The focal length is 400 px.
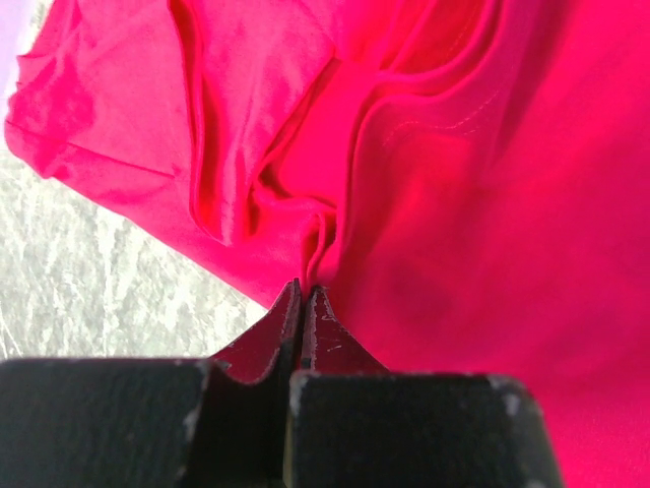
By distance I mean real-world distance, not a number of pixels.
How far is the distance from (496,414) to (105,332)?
34.5 centimetres

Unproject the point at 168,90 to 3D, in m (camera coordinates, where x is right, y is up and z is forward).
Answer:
(-0.089, 0.089, 0.225)

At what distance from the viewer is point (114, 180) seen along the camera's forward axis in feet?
0.887

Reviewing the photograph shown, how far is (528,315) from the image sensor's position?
0.549 ft

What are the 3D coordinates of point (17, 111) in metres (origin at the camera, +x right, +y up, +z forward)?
(-0.219, 0.097, 0.282)

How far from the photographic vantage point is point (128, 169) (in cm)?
26.5

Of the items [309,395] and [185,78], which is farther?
[185,78]

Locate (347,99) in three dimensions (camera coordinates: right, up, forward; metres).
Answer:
(0.012, 0.073, 0.196)

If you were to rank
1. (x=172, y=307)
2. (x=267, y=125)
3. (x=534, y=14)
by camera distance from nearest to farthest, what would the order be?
(x=534, y=14)
(x=267, y=125)
(x=172, y=307)

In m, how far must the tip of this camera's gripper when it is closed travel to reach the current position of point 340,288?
0.037

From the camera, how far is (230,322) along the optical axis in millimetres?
256

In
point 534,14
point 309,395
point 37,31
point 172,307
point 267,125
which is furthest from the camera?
point 37,31

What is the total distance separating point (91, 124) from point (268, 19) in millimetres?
156

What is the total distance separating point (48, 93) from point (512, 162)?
0.304 metres

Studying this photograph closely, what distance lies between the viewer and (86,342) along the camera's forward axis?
32.8 cm

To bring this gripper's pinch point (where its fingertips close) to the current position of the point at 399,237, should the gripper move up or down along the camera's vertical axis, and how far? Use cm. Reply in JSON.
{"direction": "up", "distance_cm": 2.2}

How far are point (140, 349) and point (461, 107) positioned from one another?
0.273 meters

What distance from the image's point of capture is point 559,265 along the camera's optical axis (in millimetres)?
162

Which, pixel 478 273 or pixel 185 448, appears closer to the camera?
pixel 185 448

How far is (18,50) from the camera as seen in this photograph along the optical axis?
31.2cm

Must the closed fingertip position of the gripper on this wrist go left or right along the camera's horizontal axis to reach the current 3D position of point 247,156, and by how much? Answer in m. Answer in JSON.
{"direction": "left", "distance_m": 0.033}

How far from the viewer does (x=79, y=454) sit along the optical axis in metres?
0.030

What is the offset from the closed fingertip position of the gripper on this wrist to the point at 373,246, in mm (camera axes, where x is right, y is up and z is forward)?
(29, 18, 34)

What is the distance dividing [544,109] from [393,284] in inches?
3.73

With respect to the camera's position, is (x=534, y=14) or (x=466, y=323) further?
(x=466, y=323)

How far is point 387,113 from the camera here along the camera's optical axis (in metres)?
0.180

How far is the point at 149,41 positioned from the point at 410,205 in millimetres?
179
